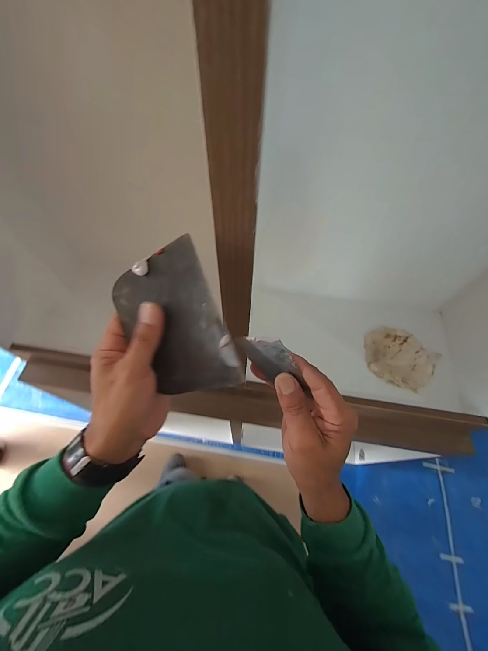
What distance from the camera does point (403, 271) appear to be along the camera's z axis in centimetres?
85.0

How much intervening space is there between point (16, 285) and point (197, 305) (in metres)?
0.72

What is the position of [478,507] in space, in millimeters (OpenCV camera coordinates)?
(1141, 885, 1319)

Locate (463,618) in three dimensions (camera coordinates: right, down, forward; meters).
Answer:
(0.916, 1.220, 1.128)

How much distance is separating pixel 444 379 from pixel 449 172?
559mm

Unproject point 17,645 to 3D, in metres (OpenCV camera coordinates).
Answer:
(-0.138, 0.195, 0.165)

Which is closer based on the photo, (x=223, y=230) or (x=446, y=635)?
(x=223, y=230)

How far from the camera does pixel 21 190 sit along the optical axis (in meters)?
0.64

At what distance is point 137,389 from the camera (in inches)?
9.50

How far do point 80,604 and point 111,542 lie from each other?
0.09 meters

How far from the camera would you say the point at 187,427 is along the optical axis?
4.778 feet

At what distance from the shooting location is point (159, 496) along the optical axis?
14.79 inches

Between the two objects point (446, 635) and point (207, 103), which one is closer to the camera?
point (207, 103)

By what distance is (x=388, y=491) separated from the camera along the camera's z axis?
1.35 meters

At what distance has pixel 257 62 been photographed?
0.474 feet

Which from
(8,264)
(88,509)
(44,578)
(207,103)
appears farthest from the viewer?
(8,264)

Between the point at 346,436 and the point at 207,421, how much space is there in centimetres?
132.5

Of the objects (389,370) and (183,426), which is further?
(183,426)

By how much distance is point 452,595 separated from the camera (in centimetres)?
116.6

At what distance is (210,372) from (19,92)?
733 mm

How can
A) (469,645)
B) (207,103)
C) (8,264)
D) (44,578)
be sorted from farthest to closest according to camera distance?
(469,645), (8,264), (44,578), (207,103)

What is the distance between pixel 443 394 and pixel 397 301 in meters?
0.31

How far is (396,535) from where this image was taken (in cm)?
129.1
